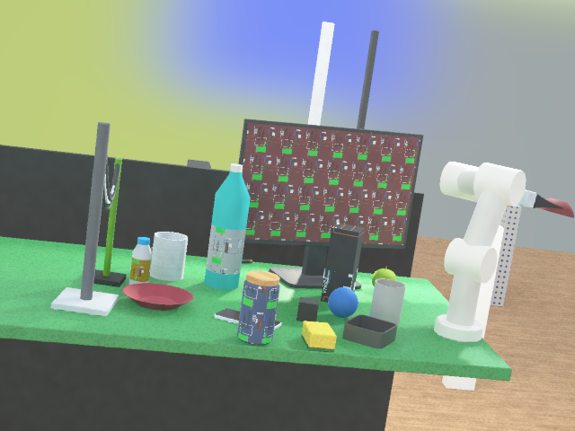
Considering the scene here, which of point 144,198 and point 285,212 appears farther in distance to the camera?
point 144,198

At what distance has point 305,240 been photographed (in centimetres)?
281.9

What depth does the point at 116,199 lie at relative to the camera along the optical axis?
253.2cm

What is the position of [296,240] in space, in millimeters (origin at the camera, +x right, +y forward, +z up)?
(23, 2808, -66)

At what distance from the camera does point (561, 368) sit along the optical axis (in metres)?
4.94

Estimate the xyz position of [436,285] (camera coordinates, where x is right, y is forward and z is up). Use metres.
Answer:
(0.865, 6.135, -0.410)

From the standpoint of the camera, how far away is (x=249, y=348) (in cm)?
225.5

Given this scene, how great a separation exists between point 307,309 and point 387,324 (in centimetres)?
18.9

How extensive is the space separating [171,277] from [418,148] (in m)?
0.77

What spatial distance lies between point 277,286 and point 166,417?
1.16 metres

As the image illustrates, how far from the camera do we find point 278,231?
2781 millimetres

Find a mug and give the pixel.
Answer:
(168,256)

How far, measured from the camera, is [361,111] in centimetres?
596.6

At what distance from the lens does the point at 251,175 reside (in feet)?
8.90

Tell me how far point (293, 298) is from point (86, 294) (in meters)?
0.55

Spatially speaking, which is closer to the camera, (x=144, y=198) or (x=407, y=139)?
(x=407, y=139)

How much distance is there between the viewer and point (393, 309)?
253.4 cm

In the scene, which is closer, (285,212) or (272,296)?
(272,296)
